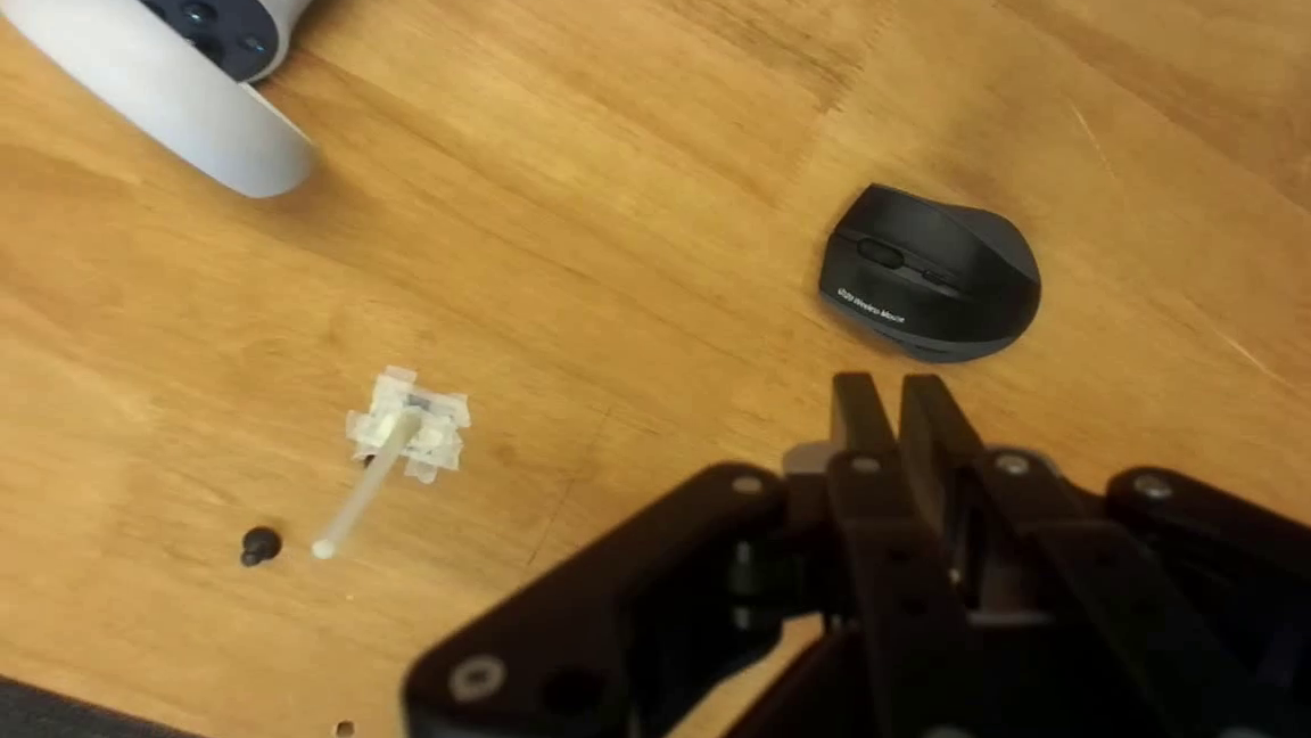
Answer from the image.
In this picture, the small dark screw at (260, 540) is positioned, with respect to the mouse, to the left.
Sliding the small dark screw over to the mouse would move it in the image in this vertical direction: up.
